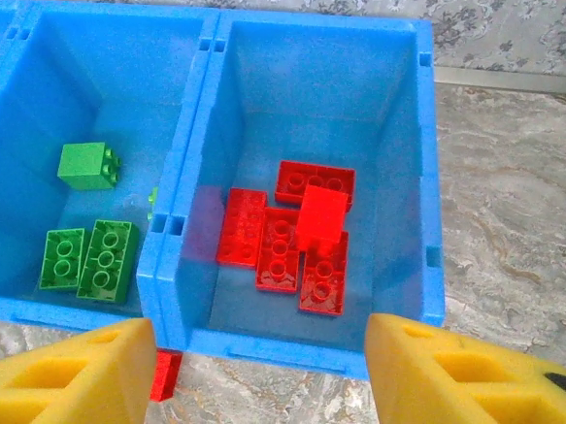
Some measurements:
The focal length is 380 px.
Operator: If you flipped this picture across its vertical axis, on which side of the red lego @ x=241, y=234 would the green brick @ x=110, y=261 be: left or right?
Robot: Right.
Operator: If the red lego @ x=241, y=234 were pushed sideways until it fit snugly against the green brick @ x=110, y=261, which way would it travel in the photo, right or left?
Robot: Left.
